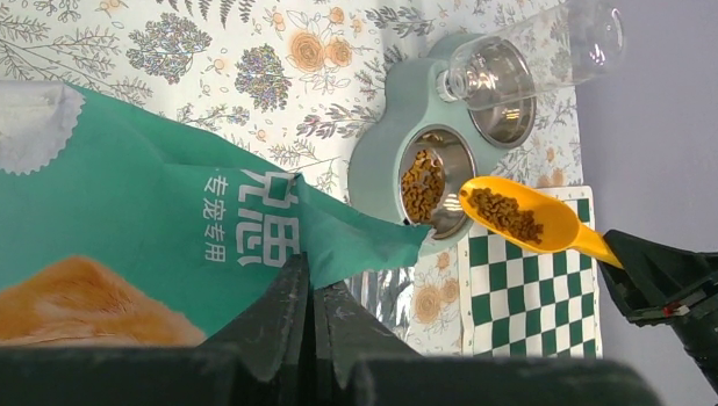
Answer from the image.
Q: Distance of pixel 662,392 from camera < 40 cm? Answer yes or no.
A: no
Q: Where along the depth axis is pixel 601,41, counting from the camera (cm)?
A: 41.9
Q: Of pixel 109,75 and pixel 124,331, which has the smaller depth?
A: pixel 124,331
Q: What's the depth of pixel 206,320 in this frame (cm)?
A: 15.4
Q: how much behind pixel 42,78 is pixel 630,191
[cm]
A: 46.4
Q: What's the 3D distance pixel 601,41 to pixel 630,191 (cm)?
A: 46.5
Q: What's the spatial distance between pixel 206,320 and pixel 42,78 (cm)?
A: 29.5
Q: Judging from the image, how far is pixel 109,75 from pixel 662,392 (cm)?
A: 89.2
